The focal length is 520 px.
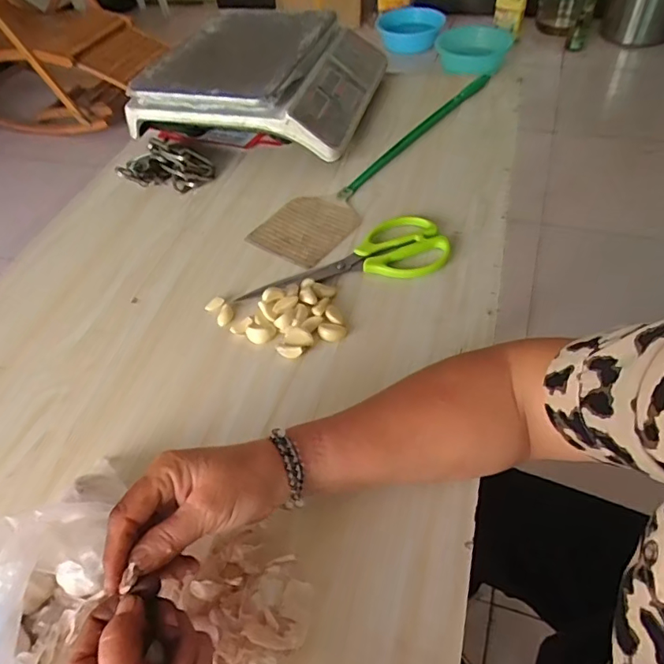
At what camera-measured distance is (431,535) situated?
394mm

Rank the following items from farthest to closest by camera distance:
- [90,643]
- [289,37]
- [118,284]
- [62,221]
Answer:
1. [289,37]
2. [62,221]
3. [118,284]
4. [90,643]

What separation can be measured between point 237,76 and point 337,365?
0.588m

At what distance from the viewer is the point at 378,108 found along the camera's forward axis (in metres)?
0.954

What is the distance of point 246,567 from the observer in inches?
15.15

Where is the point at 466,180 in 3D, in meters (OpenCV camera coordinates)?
(0.192, -0.216, 0.738)

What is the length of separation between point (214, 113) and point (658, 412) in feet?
2.119

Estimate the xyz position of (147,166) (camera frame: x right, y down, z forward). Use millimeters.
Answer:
(-260, -234, 729)

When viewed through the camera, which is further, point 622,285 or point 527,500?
point 622,285

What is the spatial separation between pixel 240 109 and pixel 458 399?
516mm

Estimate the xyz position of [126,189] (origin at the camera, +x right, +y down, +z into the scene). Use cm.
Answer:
(-28.5, -19.8, 71.7)

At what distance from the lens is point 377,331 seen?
53.4cm

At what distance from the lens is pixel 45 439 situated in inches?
18.84

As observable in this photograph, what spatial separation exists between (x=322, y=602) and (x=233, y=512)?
3.96 inches

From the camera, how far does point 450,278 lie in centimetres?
56.8

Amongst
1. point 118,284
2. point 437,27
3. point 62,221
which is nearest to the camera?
point 118,284

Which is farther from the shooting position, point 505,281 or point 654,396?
point 505,281

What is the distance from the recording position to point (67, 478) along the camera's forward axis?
0.454m

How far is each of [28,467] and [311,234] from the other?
390 millimetres

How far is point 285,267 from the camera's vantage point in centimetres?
60.9

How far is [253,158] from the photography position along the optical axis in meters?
0.780

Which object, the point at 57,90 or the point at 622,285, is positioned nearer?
the point at 622,285

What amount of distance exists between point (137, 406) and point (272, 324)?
0.504 feet
